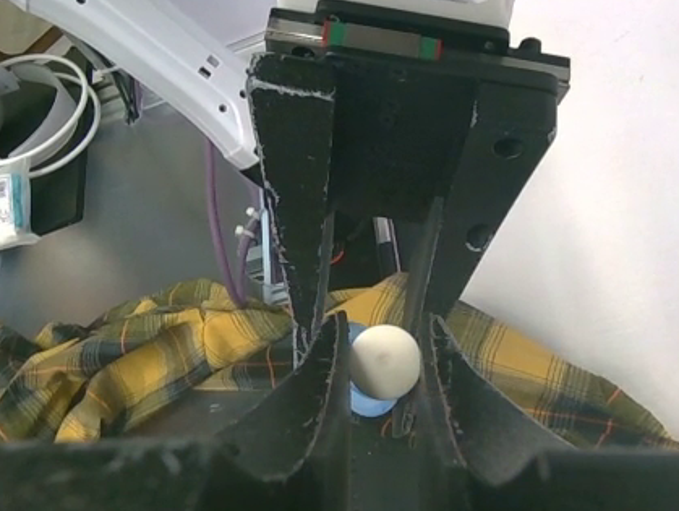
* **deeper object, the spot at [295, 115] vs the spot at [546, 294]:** spot at [546, 294]
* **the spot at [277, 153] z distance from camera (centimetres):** 16.6
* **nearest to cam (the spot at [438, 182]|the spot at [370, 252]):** spot at [438, 182]
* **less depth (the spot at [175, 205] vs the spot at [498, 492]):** spot at [498, 492]
